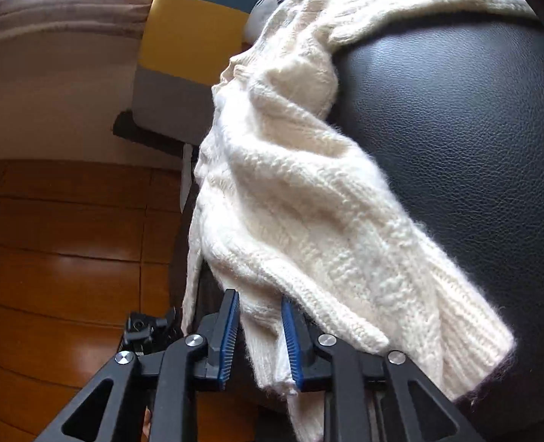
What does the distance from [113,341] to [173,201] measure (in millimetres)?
1017

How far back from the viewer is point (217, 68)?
818 millimetres

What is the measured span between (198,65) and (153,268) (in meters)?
1.122

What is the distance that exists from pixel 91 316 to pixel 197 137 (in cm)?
115.2

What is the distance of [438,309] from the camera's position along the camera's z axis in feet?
0.260

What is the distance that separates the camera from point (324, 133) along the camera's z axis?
0.148 meters

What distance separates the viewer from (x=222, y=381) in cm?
6.3

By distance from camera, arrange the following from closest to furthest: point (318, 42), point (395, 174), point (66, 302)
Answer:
1. point (395, 174)
2. point (318, 42)
3. point (66, 302)

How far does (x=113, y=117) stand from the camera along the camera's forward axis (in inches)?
44.35

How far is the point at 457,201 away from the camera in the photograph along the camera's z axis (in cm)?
8.3

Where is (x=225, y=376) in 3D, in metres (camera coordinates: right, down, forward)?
(-0.016, 0.053, 0.067)

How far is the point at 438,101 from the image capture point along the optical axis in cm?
9.0

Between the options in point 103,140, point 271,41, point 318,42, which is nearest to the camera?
point 318,42

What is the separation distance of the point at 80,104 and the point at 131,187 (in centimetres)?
72.0

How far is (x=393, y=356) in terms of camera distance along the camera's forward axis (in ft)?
0.215

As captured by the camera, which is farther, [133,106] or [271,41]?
[133,106]

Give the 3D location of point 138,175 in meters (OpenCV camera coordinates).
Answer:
(-0.985, -0.353, 1.515)

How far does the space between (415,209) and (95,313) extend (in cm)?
142.3

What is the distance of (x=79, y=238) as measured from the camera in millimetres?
1079

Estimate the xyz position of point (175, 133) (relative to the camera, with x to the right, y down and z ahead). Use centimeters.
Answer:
(-50.8, -47.2, 110.7)

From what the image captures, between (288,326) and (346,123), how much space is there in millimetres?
143

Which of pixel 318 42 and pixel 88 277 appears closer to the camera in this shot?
pixel 318 42

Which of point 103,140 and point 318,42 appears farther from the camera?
point 103,140
